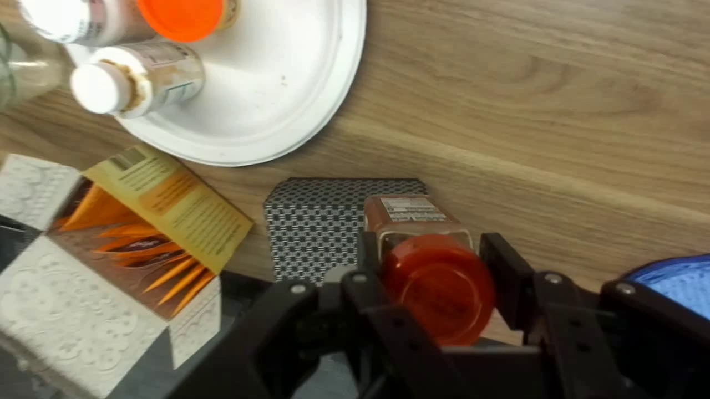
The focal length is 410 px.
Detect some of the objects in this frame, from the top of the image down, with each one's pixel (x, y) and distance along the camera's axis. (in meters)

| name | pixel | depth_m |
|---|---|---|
| white capped spice bottle | [89, 22] | 0.223 |
| clear glass jar | [31, 66] | 0.283 |
| white plate | [275, 78] | 0.305 |
| white capped spice bottle | [135, 80] | 0.239 |
| clear glass jar | [395, 219] | 0.181 |
| black and white patterned box | [314, 225] | 0.288 |
| orange capped bottle | [431, 266] | 0.142 |

